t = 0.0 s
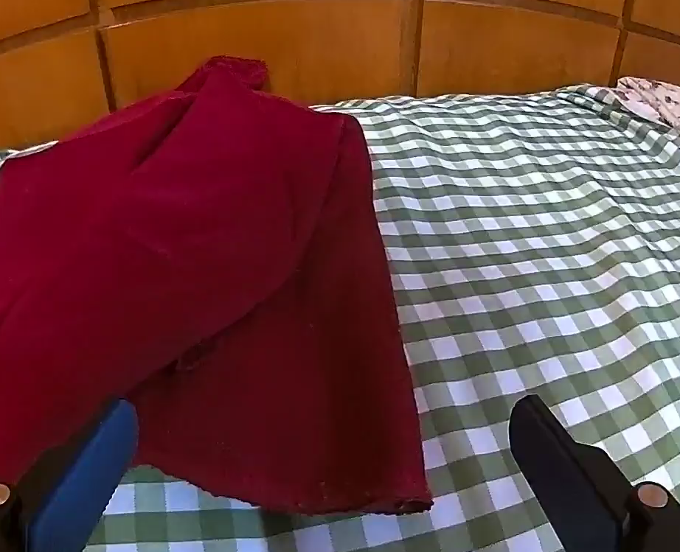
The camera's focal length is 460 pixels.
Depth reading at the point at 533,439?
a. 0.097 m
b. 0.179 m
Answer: a.
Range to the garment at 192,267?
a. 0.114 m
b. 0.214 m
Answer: b.
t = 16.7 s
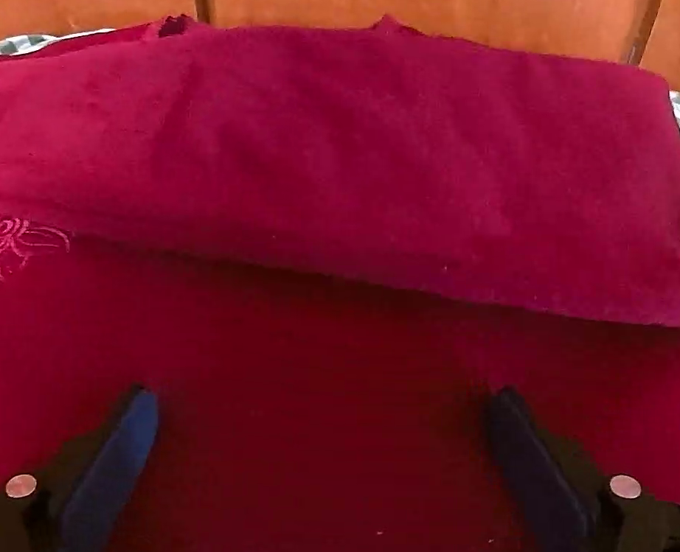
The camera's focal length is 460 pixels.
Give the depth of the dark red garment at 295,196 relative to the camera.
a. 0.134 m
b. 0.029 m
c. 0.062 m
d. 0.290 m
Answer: a.
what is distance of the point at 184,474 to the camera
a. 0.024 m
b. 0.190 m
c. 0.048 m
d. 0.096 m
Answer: d.
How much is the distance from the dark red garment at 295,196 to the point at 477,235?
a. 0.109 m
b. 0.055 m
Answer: b.
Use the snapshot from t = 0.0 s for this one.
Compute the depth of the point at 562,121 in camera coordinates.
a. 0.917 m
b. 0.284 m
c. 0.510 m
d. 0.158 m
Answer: c.
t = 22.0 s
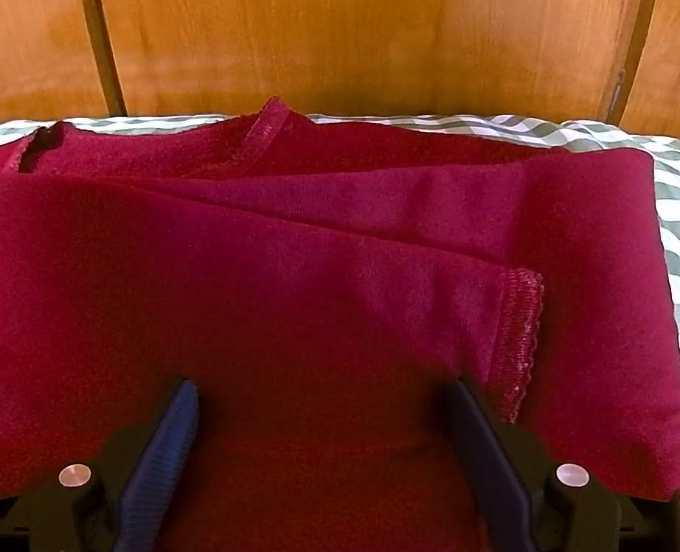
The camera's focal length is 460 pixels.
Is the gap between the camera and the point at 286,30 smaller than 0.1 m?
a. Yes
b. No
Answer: b.
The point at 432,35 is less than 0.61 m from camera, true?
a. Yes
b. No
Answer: a.
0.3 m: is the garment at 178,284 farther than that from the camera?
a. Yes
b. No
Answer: b.
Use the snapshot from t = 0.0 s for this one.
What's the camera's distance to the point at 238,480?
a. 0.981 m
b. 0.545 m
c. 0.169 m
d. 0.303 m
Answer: c.
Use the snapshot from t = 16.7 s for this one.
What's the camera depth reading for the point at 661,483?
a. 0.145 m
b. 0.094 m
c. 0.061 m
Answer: b.
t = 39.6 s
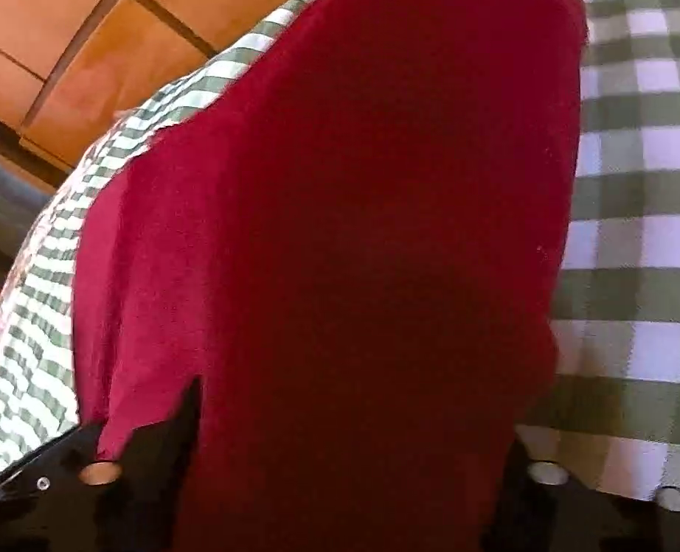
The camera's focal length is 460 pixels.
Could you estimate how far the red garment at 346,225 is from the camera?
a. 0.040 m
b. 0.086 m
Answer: b.
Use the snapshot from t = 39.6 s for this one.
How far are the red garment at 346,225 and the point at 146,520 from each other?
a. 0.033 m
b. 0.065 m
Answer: b.
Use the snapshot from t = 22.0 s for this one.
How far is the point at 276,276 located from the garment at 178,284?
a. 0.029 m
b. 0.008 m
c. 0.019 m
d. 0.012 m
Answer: a.
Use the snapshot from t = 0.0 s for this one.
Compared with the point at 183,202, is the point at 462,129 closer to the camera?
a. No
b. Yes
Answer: a.
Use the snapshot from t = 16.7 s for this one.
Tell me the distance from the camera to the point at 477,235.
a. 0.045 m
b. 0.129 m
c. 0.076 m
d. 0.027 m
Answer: b.
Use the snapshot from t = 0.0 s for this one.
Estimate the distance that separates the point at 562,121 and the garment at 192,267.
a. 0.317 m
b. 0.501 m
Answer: b.
